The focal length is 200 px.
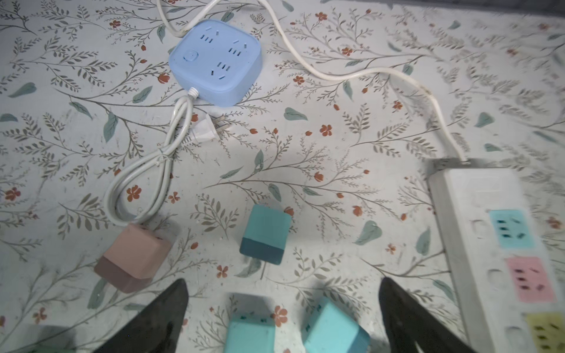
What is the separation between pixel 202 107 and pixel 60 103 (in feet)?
0.587

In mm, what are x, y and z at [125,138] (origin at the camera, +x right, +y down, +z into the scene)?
(-192, -44, 242)

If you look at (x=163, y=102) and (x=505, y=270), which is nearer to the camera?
(x=505, y=270)

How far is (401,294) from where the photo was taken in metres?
0.080

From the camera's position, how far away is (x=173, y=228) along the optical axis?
0.212 m

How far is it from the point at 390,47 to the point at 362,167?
0.197m

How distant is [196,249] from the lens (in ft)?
0.677

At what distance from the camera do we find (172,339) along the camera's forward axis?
0.083 meters

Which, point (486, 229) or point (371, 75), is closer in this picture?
point (486, 229)

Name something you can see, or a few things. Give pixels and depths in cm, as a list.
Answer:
- blue cube socket [214,61]: 24.3 cm

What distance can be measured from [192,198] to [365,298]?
207 millimetres

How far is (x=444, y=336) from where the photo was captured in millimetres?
61

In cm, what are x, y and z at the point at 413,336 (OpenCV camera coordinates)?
(4.6, 5.3, 7.1)

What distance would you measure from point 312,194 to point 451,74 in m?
0.274

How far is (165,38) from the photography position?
29.2 cm

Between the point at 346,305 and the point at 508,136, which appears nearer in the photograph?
the point at 346,305

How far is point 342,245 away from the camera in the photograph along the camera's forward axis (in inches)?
8.37

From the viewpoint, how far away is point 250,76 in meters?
0.254
